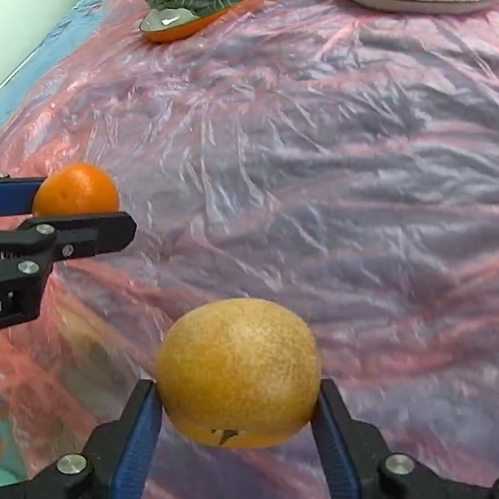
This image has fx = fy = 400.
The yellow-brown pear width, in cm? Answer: around 4.7cm
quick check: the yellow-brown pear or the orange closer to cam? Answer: the yellow-brown pear
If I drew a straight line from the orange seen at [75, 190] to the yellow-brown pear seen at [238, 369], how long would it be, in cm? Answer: around 10.9cm
